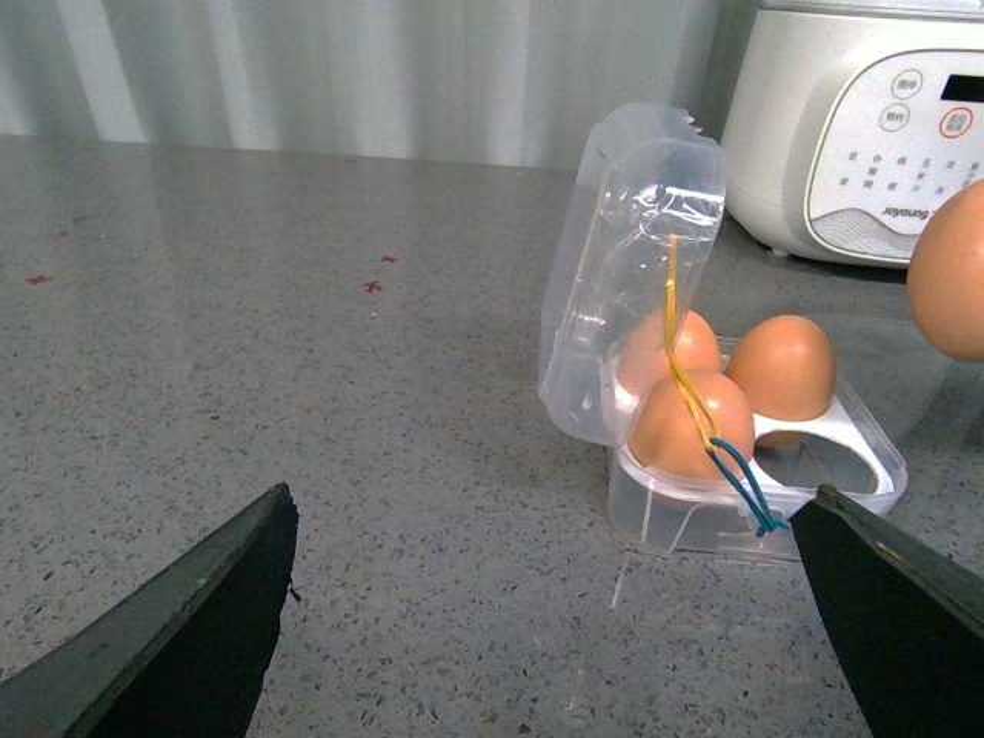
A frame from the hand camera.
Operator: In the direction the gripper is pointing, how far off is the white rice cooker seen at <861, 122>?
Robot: 34.9 cm
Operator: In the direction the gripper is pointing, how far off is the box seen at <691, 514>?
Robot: 8.0 cm
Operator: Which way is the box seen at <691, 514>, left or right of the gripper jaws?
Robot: Right
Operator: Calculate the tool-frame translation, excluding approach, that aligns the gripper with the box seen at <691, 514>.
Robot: Right 5.9 cm, down 7.5 cm
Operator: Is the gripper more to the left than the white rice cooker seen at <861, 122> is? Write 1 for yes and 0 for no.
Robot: 1
